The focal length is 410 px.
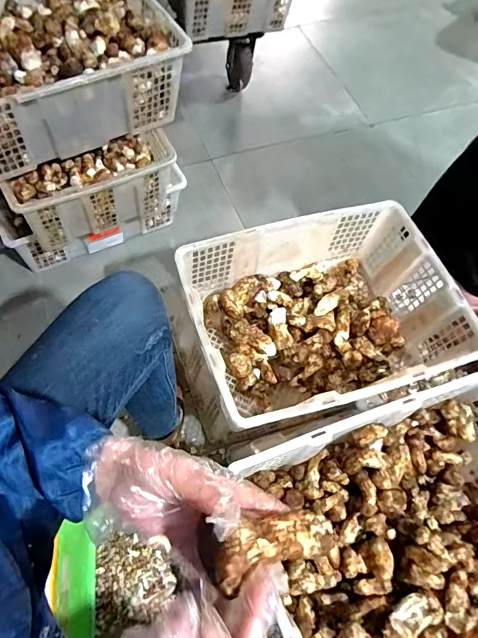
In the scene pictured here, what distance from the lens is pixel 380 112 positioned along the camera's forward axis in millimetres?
1500

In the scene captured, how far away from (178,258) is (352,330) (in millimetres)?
386

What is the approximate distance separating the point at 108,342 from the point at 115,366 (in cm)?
3.3

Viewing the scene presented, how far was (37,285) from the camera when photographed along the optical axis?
102.8cm

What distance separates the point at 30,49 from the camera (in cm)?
68.7

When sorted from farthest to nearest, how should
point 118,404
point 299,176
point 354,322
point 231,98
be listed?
point 231,98 > point 299,176 > point 354,322 > point 118,404

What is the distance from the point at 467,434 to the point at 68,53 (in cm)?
96.1

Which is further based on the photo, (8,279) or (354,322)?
(8,279)

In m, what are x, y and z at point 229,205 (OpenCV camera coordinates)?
(-0.035, -0.322, 1.202)

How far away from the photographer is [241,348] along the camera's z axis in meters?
0.796

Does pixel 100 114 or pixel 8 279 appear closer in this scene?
pixel 100 114

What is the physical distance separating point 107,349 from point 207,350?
0.200 meters

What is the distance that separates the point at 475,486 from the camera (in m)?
0.770

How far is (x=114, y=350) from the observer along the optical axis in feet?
1.670

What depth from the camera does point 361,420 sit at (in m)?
0.662

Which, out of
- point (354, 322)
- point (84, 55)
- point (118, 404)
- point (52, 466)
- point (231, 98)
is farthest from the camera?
point (231, 98)

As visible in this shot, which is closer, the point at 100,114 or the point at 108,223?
the point at 100,114

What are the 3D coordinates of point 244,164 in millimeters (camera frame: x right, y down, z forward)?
(9, -451, 1238)

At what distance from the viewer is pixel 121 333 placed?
0.513 meters

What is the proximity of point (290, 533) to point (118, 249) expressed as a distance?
95.7 cm

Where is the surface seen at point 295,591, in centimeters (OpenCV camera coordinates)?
(8.3, 41.8, 62.9)

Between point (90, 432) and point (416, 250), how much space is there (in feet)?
2.318

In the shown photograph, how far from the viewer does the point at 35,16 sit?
80.1 cm
